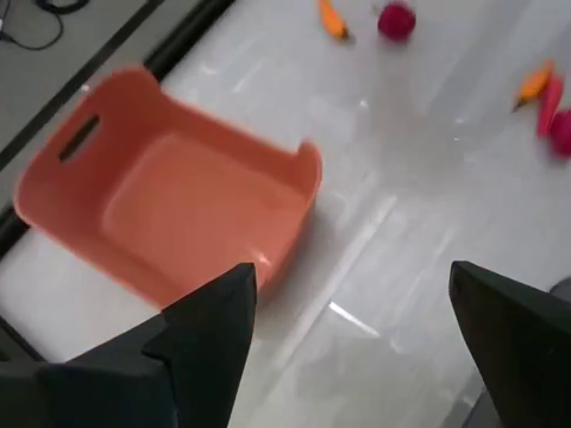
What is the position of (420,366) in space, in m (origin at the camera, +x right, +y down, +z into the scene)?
(0.099, 0.112, 0.274)

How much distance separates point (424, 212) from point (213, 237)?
0.587 feet

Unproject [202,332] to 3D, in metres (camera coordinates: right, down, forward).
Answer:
(-0.015, 0.022, 0.072)

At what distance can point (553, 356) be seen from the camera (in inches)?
2.43

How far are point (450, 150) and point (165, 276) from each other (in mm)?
265

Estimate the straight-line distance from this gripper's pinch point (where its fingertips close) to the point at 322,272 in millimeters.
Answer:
205

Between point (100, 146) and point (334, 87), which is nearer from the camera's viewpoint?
point (100, 146)

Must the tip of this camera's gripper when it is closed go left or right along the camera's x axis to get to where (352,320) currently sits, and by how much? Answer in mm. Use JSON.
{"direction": "right", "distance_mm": 34}

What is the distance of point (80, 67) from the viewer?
1.592 meters

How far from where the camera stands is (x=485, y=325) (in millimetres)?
83

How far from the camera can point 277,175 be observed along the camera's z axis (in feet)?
1.086

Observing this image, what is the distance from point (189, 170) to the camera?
0.361 metres

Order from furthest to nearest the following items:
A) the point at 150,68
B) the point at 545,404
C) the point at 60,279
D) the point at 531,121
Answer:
the point at 150,68
the point at 60,279
the point at 531,121
the point at 545,404

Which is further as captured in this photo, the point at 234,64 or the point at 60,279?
the point at 234,64

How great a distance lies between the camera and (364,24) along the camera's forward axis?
391 mm

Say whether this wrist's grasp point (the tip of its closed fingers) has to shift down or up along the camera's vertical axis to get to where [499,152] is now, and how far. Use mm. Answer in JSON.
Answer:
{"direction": "up", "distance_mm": 73}

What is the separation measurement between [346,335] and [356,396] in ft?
0.141

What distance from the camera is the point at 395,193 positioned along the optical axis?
0.323 meters

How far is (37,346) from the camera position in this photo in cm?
33.7

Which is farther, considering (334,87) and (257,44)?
(257,44)

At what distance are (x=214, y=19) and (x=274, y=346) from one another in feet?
1.122

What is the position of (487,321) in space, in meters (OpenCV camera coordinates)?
(0.045, 0.024, 0.082)

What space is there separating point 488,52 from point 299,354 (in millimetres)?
326

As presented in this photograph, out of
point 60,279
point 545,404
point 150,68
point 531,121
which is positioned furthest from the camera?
point 150,68

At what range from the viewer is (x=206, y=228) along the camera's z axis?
339 millimetres

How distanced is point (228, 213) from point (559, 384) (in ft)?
0.972

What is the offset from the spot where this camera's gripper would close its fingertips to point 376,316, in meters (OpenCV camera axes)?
(0.052, 0.059, 0.184)
